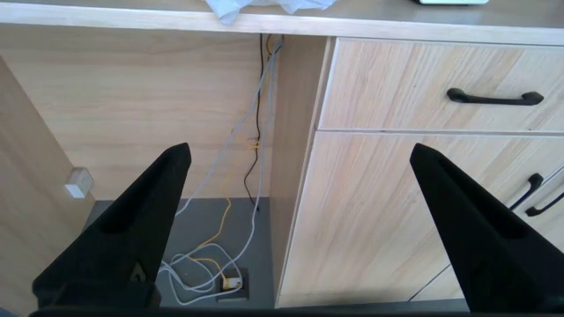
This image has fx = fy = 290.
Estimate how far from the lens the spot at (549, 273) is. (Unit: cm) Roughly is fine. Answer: 7
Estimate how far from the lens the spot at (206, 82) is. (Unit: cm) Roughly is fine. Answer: 85
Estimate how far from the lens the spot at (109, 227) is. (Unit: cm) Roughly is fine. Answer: 8
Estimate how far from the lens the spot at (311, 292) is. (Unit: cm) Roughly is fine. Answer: 81
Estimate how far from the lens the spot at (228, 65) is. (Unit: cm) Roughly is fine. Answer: 82
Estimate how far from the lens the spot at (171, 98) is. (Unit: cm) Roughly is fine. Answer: 89
